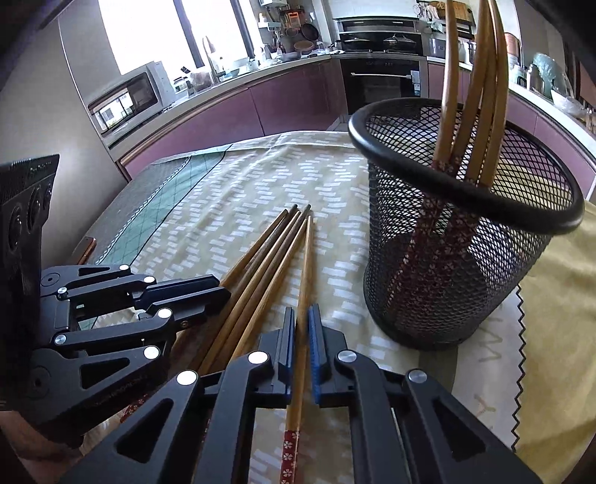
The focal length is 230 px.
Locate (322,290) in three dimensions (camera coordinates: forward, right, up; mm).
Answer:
(139, 14, -20)

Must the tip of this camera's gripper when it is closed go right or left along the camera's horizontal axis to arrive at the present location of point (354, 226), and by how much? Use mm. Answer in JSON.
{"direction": "right", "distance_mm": 39}

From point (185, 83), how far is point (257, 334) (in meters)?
1.62

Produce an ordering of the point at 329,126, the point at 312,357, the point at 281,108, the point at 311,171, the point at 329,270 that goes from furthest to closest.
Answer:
the point at 329,126, the point at 281,108, the point at 311,171, the point at 329,270, the point at 312,357

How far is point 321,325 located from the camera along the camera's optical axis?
101 mm

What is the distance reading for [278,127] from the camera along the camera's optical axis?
118.4 centimetres

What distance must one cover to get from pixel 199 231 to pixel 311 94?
5.955 ft

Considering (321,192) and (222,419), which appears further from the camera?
(321,192)

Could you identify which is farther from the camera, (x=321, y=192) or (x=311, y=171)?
(x=311, y=171)

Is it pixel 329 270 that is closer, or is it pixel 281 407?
pixel 281 407

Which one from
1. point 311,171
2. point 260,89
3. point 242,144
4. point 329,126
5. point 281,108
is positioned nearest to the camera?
point 311,171

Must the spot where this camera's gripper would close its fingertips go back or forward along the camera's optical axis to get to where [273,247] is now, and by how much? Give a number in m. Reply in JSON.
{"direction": "forward", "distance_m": 0.034}

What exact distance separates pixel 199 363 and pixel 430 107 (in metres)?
0.19

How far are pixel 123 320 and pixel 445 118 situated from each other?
26.5 cm

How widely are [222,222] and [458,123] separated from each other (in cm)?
19.7

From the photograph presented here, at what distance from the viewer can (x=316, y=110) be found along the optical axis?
1.61 metres

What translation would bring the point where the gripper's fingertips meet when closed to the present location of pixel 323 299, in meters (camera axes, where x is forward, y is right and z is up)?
(0.006, 0.013, 0.012)

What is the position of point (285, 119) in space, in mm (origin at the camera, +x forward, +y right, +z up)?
(1239, -85, 864)

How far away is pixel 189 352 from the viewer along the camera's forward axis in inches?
4.90

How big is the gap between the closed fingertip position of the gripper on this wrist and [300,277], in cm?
2.7

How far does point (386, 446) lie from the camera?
3.9 cm

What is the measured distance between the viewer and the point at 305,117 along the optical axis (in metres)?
1.47

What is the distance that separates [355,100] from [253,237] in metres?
2.36

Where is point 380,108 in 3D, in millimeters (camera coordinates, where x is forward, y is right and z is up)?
(75, 33, 62)

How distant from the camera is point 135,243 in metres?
0.22

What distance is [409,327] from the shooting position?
9.6 cm

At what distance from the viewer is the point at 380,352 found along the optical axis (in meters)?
0.11
